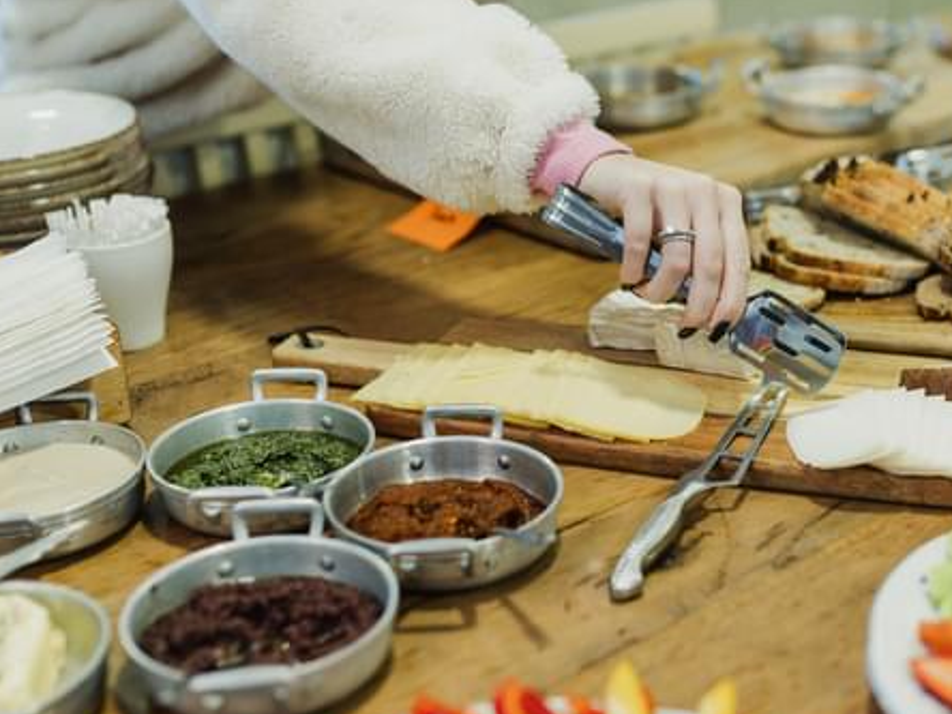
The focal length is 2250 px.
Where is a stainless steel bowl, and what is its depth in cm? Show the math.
Position in the image: (251, 567)
Edges: (138, 674), (389, 567)
Size in pixels = √((389 - 138)² + (674 - 567)²) = 273 px
Actual size ≈ 12.6 cm
Depth = focal length · actual size / size in pixels = 2250 · 12.6 / 273 = 103.8 cm
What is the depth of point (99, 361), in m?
1.248
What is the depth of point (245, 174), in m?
1.724
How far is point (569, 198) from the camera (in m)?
1.265
